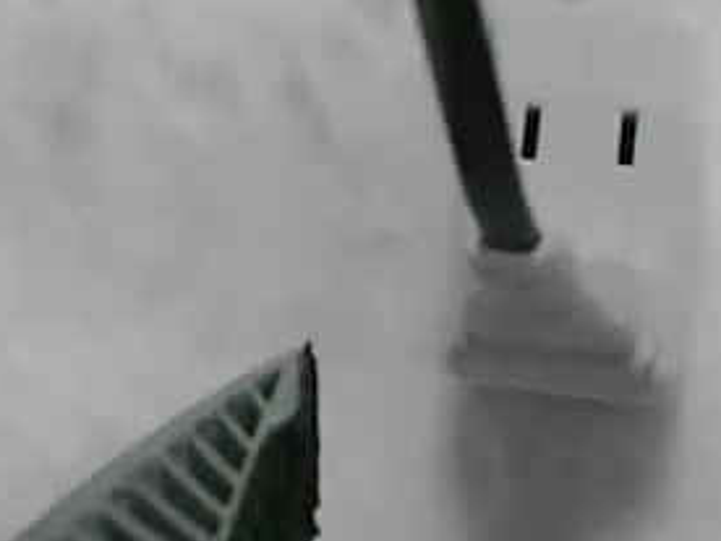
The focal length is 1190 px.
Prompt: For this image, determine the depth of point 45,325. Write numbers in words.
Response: Six inches

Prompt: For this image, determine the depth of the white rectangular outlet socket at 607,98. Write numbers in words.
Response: Five inches

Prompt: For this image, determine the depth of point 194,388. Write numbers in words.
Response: Six inches

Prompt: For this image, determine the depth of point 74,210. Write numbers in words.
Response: Six inches

